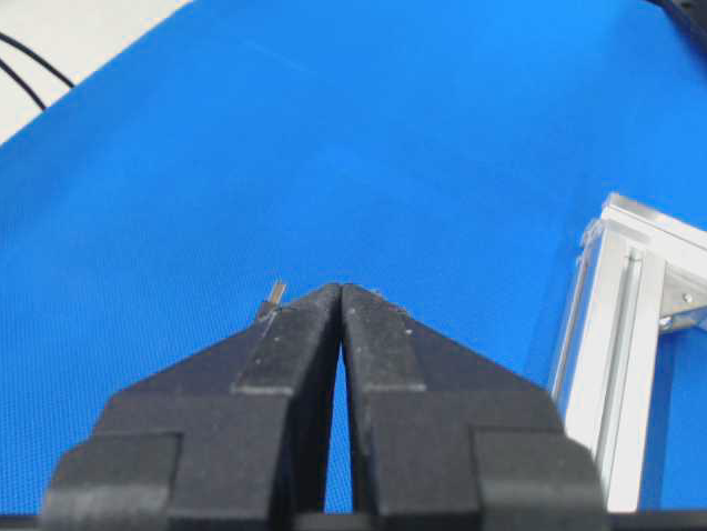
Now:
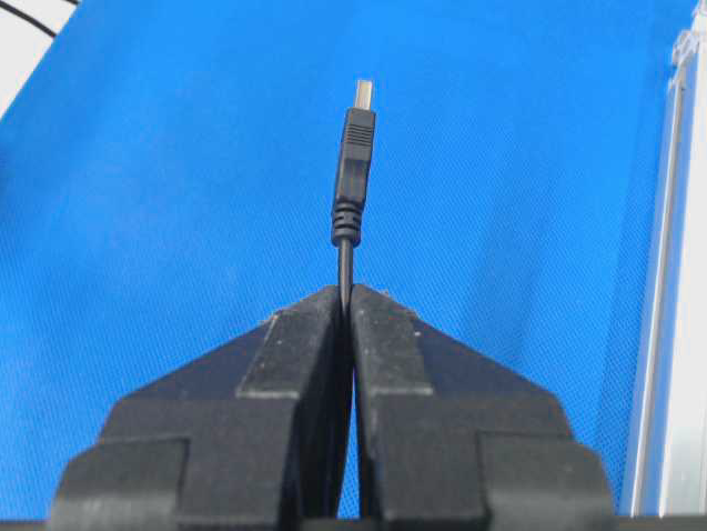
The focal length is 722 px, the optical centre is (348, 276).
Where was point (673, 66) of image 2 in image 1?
[581, 246]
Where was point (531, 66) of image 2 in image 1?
[462, 224]
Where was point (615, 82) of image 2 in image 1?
[531, 252]
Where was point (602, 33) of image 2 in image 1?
[526, 212]
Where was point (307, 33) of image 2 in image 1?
[275, 156]
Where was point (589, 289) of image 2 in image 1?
hidden
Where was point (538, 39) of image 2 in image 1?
[472, 204]
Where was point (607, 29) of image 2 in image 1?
[531, 209]
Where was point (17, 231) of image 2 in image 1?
out of view
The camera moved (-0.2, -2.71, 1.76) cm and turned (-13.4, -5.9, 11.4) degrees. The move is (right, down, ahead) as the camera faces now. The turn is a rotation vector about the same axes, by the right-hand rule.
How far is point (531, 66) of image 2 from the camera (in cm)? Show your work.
Same point in image 1: (462, 224)
Lens distortion: small
Corrected for the turn = (462, 224) rotated by (13.4, 5.9, -11.4) degrees = (516, 15)
Disparity in y = 15 - 66 = -51 px
Pixels from centre = 15 - 276 = -261 px
Depth = (focal length × move down - pixels from centre × move ahead) / disparity = (722 × (-2.71) - (-261) × 1.76) / (-51) = (-1956.62 - (-459.36)) / (-51) = -1497.26 / (-51) = 29.4 cm
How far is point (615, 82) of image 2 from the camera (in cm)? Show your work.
Same point in image 1: (531, 252)
Lens distortion: small
Corrected for the turn = (531, 252) rotated by (13.4, 5.9, -11.4) degrees = (595, 29)
Disparity in y = 29 - 82 = -53 px
Pixels from centre = 29 - 276 = -247 px
Depth = (focal length × move down - pixels from centre × move ahead) / disparity = (722 × (-2.71) - (-247) × 1.76) / (-53) = (-1956.62 - (-434.72)) / (-53) = -1521.9 / (-53) = 28.7 cm
